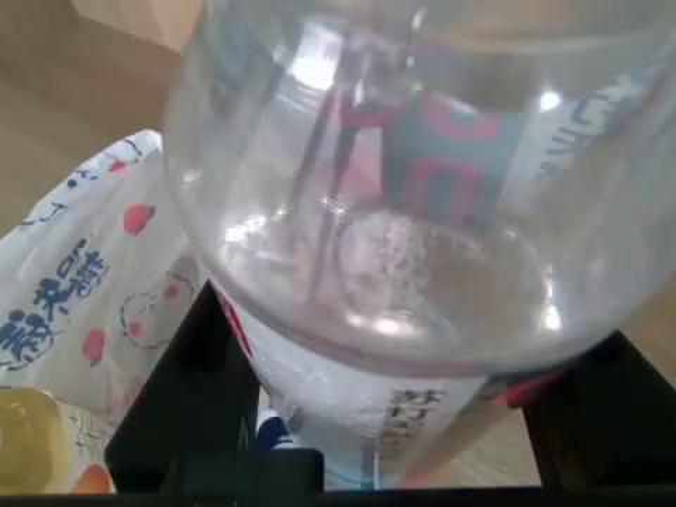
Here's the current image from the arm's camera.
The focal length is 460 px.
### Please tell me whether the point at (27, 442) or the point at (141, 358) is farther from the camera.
The point at (141, 358)

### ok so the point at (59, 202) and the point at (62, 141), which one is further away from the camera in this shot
The point at (62, 141)

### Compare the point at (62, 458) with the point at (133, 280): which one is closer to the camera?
The point at (62, 458)

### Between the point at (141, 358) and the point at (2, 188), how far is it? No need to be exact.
32 cm

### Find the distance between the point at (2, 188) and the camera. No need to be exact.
51 cm

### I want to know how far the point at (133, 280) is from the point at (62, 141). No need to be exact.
31 cm

